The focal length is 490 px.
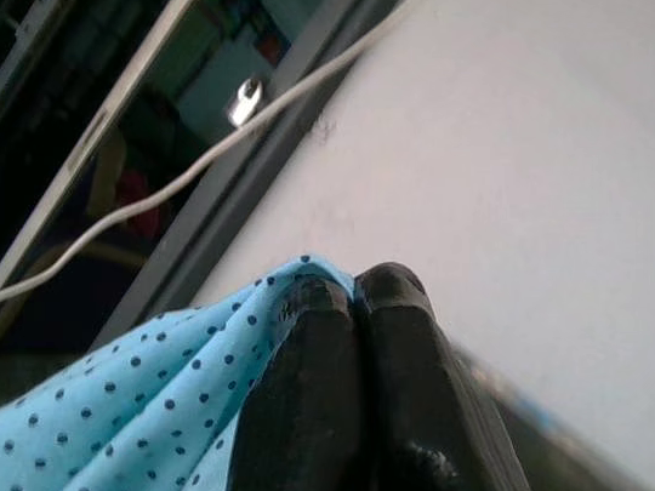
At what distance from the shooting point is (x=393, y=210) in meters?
0.690

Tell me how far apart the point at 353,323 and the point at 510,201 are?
0.586 metres

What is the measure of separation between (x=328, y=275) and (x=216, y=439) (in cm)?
4.1

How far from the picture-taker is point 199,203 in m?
0.822

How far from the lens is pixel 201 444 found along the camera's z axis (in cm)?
10.1

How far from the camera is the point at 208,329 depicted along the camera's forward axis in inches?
4.02

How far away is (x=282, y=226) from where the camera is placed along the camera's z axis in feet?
2.510

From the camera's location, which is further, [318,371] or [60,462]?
[60,462]

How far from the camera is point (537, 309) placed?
56.4cm

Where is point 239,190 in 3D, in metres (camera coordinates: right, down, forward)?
(-0.145, -0.090, 0.811)

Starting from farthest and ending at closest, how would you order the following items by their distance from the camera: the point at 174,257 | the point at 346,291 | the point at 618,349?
1. the point at 174,257
2. the point at 618,349
3. the point at 346,291

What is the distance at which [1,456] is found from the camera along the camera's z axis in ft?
0.357

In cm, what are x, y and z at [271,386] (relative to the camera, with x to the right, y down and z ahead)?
(-0.7, 1.8, 6.3)

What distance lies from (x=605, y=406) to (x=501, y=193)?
26.8 centimetres

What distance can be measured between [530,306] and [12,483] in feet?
1.822

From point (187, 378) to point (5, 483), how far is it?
55 mm

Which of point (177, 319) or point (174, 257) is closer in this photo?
point (177, 319)

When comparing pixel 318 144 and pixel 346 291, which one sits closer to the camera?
pixel 346 291

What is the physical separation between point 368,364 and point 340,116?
2.505 feet

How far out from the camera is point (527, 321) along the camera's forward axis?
1.858ft

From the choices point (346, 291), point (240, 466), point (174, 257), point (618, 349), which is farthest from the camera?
point (174, 257)

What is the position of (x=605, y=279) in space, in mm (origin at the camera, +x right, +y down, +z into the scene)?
(299, 37, 532)

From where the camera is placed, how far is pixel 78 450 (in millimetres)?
107
